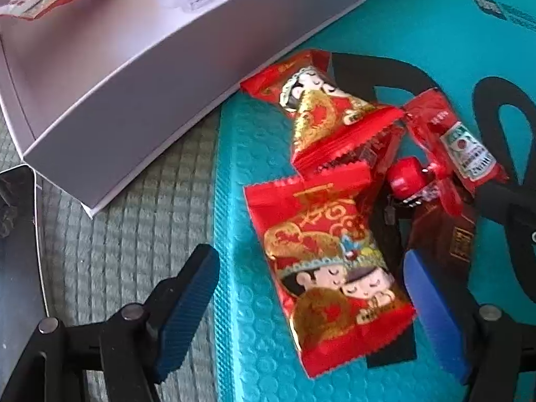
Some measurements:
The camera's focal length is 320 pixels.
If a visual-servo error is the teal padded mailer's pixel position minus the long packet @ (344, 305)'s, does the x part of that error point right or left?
Right.
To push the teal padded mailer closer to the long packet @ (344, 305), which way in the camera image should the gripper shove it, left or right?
Left.
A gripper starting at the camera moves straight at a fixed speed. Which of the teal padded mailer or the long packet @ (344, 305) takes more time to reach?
The teal padded mailer.
